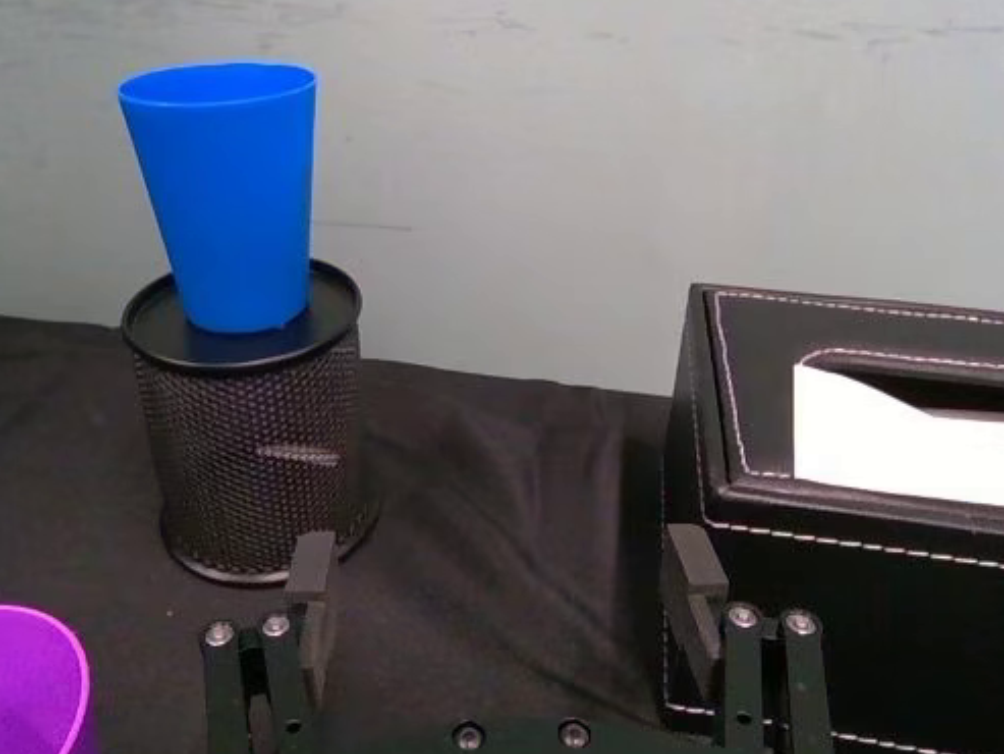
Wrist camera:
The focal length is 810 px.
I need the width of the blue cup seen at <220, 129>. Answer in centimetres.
5.1

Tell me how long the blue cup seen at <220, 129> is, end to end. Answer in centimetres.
9.8

